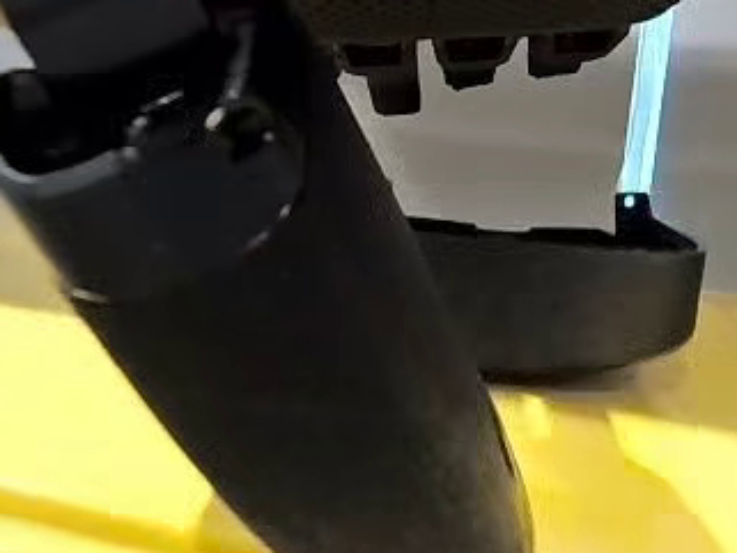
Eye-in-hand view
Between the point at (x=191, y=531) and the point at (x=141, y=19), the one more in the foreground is the point at (x=141, y=19).
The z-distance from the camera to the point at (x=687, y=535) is fourteen centimetres.
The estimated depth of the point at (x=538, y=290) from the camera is seventeen centimetres.
